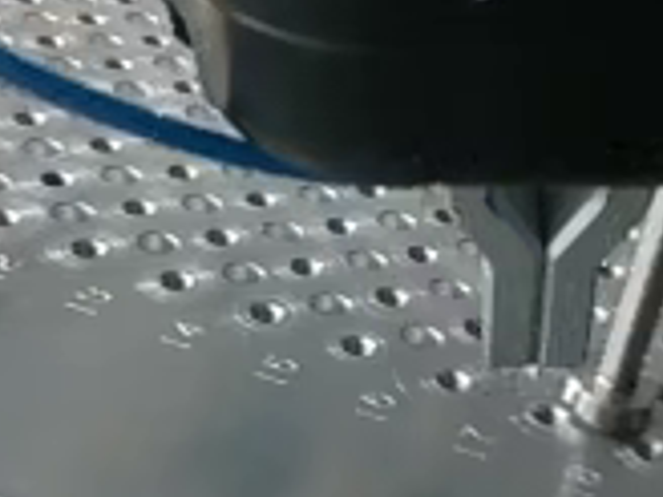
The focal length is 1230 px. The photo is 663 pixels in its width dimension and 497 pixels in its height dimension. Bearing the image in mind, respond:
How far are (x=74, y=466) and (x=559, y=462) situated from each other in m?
0.085

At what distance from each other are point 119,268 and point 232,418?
50 millimetres

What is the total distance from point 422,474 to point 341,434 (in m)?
0.017

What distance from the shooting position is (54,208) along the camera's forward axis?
0.271m

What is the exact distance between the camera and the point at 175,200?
280 millimetres

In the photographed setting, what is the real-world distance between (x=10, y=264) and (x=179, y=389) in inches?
1.93

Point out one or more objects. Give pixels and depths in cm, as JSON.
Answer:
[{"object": "slim metal post", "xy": [636, 305], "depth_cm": 22.3}]

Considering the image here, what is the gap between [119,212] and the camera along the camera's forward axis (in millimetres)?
272

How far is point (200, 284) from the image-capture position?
254mm

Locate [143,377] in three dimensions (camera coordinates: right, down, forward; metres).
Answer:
(-0.034, 0.024, 0.227)

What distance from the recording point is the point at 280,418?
8.73 inches

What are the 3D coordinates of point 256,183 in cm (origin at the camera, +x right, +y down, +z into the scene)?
(-1.7, -1.5, 29.2)

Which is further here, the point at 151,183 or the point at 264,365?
the point at 151,183

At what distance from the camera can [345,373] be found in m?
0.236

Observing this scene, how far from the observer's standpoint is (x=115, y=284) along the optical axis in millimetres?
250

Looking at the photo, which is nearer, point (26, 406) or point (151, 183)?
point (26, 406)

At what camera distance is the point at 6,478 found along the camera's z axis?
201mm
